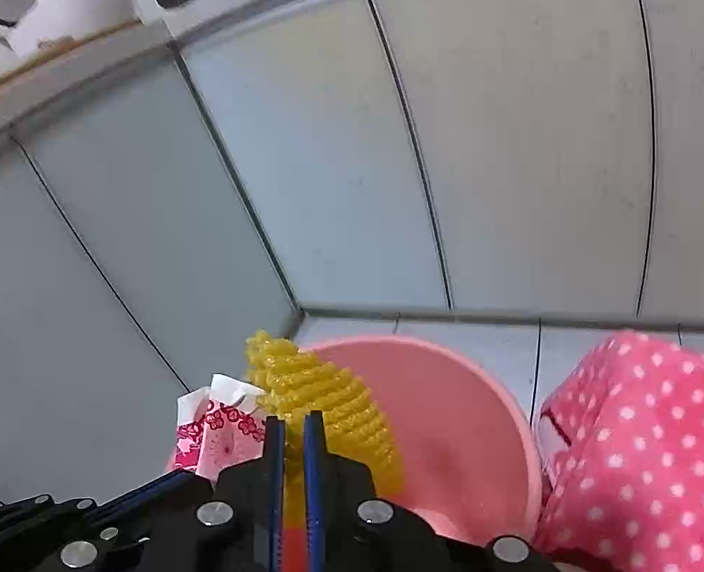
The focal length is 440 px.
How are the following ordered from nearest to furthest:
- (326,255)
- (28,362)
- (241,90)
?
(28,362), (241,90), (326,255)

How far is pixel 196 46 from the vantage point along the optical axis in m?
0.674

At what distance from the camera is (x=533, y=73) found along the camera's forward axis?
54.4cm

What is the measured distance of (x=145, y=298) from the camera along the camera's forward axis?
2.156 ft

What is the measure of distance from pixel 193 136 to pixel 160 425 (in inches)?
20.95

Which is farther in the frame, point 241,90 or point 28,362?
point 241,90

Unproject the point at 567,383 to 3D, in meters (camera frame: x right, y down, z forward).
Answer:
(0.167, 0.070, 0.303)

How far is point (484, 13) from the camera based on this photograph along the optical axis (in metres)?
0.511

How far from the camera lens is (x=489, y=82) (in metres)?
0.579

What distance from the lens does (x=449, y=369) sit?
264mm

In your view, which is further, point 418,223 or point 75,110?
point 418,223

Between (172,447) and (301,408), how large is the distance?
0.694 meters

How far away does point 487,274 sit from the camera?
81.3 centimetres

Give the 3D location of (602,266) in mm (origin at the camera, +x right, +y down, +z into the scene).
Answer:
(454, -42, 701)

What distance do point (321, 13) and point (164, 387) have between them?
2.194ft

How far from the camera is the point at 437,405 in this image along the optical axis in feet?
0.933

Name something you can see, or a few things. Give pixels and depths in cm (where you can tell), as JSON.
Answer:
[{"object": "wrapper", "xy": [219, 429], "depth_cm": 17.6}, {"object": "yellow foam net", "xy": [326, 400]}]

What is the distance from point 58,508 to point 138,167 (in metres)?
0.620
